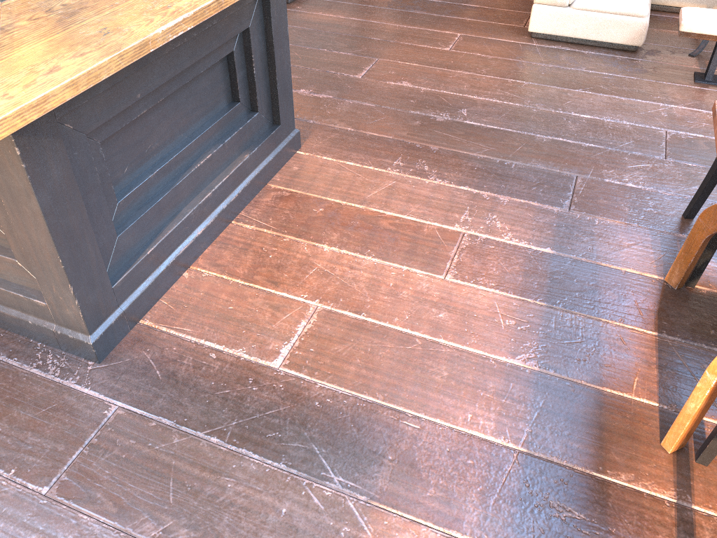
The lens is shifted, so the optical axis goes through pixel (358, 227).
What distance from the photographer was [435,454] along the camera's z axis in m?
1.84

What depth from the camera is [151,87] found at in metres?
2.11

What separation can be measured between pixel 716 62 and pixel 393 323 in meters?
2.90

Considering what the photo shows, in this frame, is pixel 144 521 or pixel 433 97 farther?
pixel 433 97

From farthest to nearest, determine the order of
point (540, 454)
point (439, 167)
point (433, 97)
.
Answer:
1. point (433, 97)
2. point (439, 167)
3. point (540, 454)

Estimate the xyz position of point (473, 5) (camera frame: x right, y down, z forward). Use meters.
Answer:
(0.93, -1.79, 5.00)

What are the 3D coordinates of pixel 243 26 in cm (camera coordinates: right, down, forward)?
(-48, -83, 256)

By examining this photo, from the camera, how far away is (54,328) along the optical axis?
2094mm

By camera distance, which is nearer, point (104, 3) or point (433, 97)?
point (104, 3)

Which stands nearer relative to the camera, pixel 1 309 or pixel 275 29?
pixel 1 309

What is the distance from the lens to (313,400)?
1993 millimetres

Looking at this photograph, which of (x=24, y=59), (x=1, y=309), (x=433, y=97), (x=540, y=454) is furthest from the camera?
(x=433, y=97)

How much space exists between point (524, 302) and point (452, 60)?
2.27 m

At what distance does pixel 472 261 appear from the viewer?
2.53m

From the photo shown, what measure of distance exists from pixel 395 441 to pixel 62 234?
117 centimetres

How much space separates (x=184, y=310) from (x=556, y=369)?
4.41ft

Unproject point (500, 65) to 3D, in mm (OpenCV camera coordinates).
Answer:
(936, -1062, 4070)

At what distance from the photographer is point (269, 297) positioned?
236 cm

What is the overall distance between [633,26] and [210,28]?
119 inches

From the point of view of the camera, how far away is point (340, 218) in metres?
2.76

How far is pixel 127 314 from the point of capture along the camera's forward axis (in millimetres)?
2186

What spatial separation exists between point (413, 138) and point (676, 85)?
1.80m

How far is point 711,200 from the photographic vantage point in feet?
9.40
